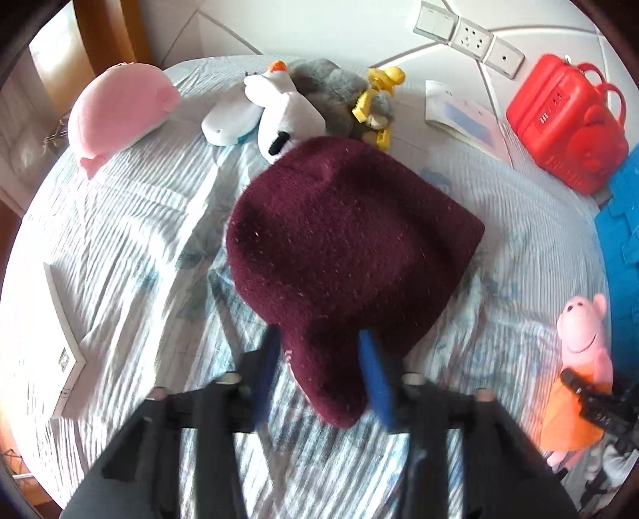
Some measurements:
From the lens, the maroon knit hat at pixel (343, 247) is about 16.1 centimetres away.
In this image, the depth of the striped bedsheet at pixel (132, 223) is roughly 19.1 centimetres.
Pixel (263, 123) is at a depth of 18.9 centimetres.
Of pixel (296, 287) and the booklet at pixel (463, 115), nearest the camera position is pixel (296, 287).
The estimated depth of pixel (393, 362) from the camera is 8.5 centimetres.
